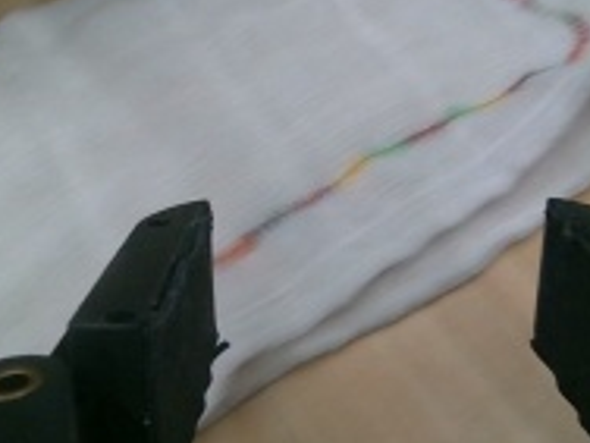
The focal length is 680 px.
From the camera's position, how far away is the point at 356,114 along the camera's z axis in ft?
0.666

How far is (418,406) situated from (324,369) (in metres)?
0.024

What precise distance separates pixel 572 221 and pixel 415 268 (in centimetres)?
9.2

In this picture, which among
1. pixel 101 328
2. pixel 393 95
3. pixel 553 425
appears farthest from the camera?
pixel 393 95

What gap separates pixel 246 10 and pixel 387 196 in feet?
0.271

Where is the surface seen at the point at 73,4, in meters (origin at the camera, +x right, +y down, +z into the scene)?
(-0.071, -0.070, 0.220)

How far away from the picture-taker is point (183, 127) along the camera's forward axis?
197 mm

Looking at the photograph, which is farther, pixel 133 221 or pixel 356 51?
pixel 356 51

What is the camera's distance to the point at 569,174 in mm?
197

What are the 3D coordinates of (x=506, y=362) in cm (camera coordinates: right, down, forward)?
(5.2, 3.5, 16.7)

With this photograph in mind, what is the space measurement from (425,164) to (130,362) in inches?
5.53

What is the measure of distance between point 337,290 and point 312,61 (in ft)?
0.260

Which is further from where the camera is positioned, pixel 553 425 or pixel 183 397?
pixel 553 425

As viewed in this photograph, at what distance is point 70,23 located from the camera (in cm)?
21.5

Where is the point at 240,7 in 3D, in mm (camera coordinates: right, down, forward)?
(-18, -70, 223)

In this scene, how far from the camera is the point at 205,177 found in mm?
188

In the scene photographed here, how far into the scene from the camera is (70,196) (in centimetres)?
18.3

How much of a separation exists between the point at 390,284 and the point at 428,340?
0.017 metres

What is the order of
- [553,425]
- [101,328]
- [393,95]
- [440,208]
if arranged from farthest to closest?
[393,95] > [440,208] > [553,425] > [101,328]

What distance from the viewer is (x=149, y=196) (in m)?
0.183

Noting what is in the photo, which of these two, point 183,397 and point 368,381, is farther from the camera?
point 368,381

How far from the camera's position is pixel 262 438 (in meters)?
0.155

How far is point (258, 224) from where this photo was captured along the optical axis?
18.1cm
